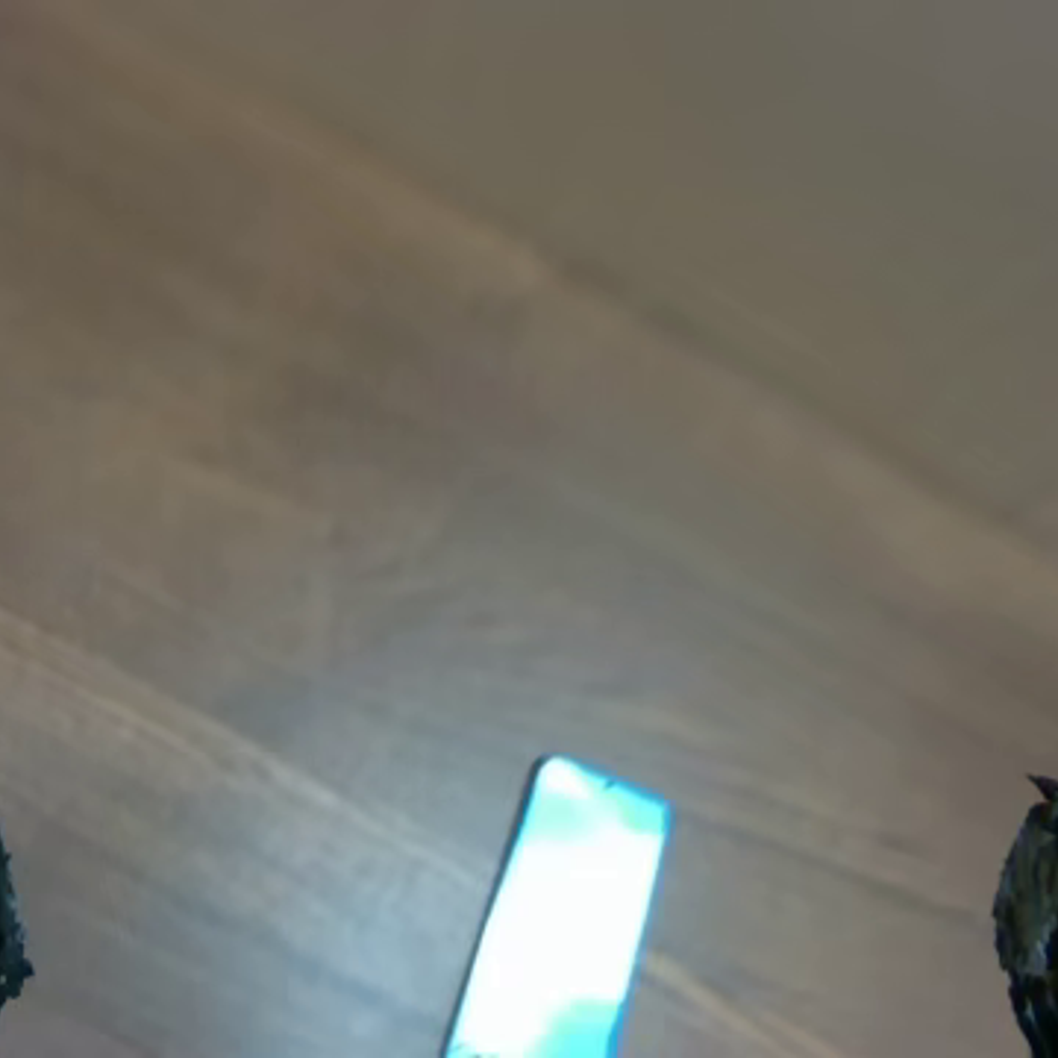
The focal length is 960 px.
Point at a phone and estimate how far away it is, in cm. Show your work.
Location: (565, 927)
Endpoints: (491, 902), (639, 948)
Apparent size = sqrt((639 - 491)**2 + (948 - 902)**2) = 155 px
Real size ~ 7.8 cm
Distance = focal length * real size / apparent size = 960 * 7.8 / 155 = 48.3 cm
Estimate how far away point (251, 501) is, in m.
0.510
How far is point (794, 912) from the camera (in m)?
0.505
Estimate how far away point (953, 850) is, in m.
0.548
